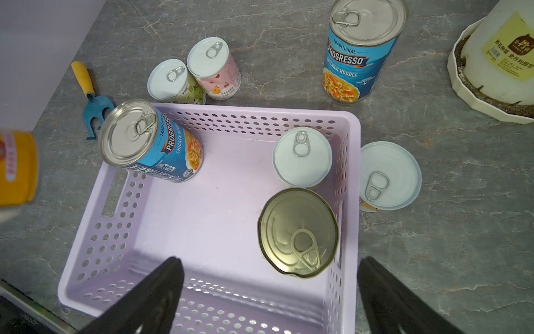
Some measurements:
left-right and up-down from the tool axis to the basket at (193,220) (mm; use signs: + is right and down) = [-122, 126]
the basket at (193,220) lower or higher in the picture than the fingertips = higher
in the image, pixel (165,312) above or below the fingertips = below
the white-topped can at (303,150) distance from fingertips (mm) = 162
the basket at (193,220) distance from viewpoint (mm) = 303
